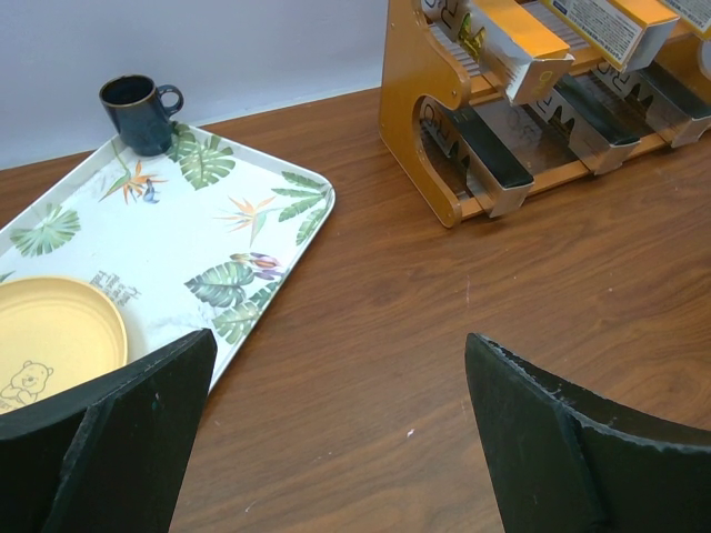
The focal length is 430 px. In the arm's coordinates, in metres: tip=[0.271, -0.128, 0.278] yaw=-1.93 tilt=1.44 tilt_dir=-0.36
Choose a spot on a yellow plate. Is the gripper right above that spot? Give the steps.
Yellow plate: pixel (62, 332)
Going straight down, the gripper lands at: (346, 472)
Offset right in the picture ≈ -0.274 m
Offset up in the picture ≈ 0.118 m
Picture right, in the arm's axes = (cos(yaw), sin(yaw)) = (cos(-1.93), sin(-1.93)) = (-0.352, -0.936)
Picture up, in the arm's axes = (-sin(yaw), cos(yaw)) = (0.936, -0.352)
Move = offset right × picture right + offset up × picture up = -0.274 × (-0.352, -0.936) + 0.118 × (0.936, -0.352) = (0.207, 0.215) m
Goal = tip + move = (0.271, -0.128) + (0.207, 0.215) = (0.478, 0.087) m
Distance to move = √(0.207² + 0.215²) = 0.298 m
Lined up (within 0.02 m)? 0.298 ≥ 0.02, so no
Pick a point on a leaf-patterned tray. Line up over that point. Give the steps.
Leaf-patterned tray: pixel (191, 235)
Going straight down, the gripper lands at: (346, 472)
Offset right in the picture ≈ -0.178 m
Offset up in the picture ≈ 0.242 m
Picture right, in the arm's axes = (cos(yaw), sin(yaw)) = (cos(-1.93), sin(-1.93)) = (-0.352, -0.936)
Picture up, in the arm's axes = (-sin(yaw), cos(yaw)) = (0.936, -0.352)
Move = offset right × picture right + offset up × picture up = -0.178 × (-0.352, -0.936) + 0.242 × (0.936, -0.352) = (0.289, 0.081) m
Goal = tip + move = (0.271, -0.128) + (0.289, 0.081) = (0.560, -0.047) m
Distance to move = √(0.289² + 0.081²) = 0.300 m
Lined up to begin with (within 0.02 m)? 0.300 ≥ 0.02, so no
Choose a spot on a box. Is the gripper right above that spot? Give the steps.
Box: pixel (628, 30)
Going straight down, the gripper lands at: (346, 472)
Offset right in the picture ≈ 0.260 m
Offset up in the picture ≈ 0.346 m
Picture right, in the arm's axes = (cos(yaw), sin(yaw)) = (cos(-1.93), sin(-1.93)) = (-0.352, -0.936)
Picture up, in the arm's axes = (-sin(yaw), cos(yaw)) = (0.936, -0.352)
Move = offset right × picture right + offset up × picture up = 0.260 × (-0.352, -0.936) + 0.346 × (0.936, -0.352) = (0.232, -0.365) m
Goal = tip + move = (0.271, -0.128) + (0.232, -0.365) = (0.503, -0.493) m
Distance to move = √(0.232² + (-0.365)²) = 0.432 m
Lined up (within 0.02 m)? 0.432 ≥ 0.02, so no
